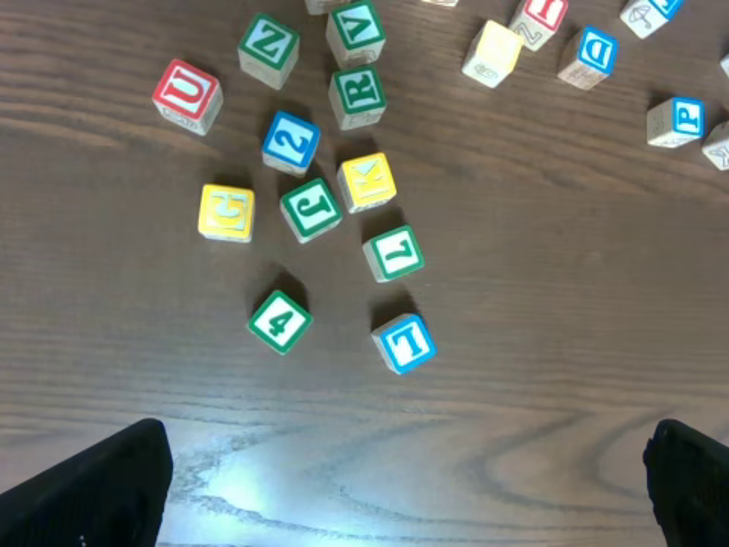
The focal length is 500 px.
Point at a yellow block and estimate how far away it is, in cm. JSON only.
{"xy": [227, 210], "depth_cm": 30.2}
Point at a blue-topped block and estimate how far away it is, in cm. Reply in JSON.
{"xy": [295, 134], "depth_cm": 31.5}
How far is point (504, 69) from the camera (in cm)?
35.6
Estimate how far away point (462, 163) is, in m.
0.375
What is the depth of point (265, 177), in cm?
33.8
